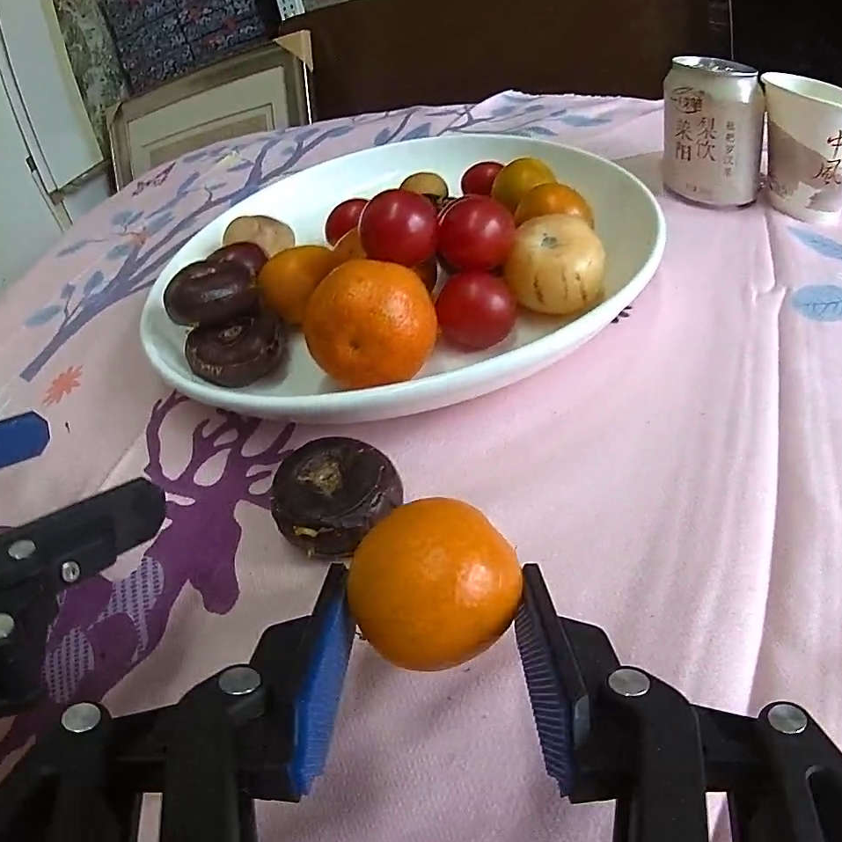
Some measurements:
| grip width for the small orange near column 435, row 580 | 34 mm |
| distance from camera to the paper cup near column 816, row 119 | 203 mm |
